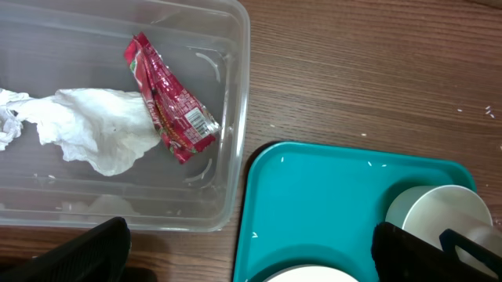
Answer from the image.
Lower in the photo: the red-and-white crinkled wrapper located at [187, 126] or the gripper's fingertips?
the gripper's fingertips
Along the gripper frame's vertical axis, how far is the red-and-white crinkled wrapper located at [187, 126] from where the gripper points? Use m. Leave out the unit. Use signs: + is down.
0.04
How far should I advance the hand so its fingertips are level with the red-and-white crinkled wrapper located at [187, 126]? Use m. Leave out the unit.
0.19
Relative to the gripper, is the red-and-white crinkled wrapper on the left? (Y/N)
Y
